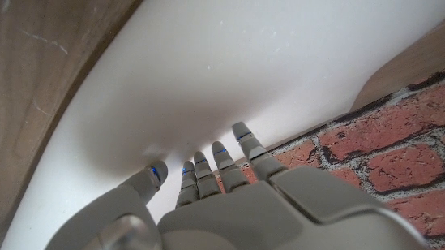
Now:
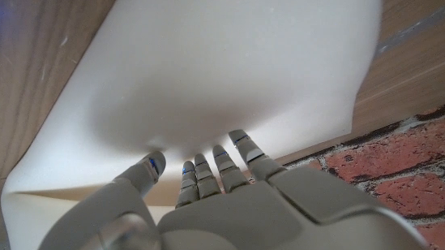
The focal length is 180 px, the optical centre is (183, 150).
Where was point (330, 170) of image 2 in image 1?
[323, 148]
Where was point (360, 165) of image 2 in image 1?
[353, 141]
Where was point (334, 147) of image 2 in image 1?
[326, 125]
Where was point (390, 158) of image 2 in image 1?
[382, 132]
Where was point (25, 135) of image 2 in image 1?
out of view
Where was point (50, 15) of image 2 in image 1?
out of view
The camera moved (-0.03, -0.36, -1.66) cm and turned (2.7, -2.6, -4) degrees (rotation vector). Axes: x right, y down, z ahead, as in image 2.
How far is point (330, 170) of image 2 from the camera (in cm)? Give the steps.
Match in image 1: (323, 148)
Lens distortion: small
With the camera's turn undone = (323, 148) rotated by (-2.7, 2.6, 4) degrees = (336, 167)
Disparity in x = 336 - 330 = 6 px, too small to triangulate
Depth by eye ~ 36.8 cm
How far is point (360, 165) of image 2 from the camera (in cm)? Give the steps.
Match in image 1: (353, 141)
Lens distortion: small
With the camera's turn undone = (353, 141) rotated by (-2.7, 2.6, 4) degrees = (369, 162)
Disparity in x = 369 - 360 = 9 px, too small to triangulate
Depth by eye ~ 34.2 cm
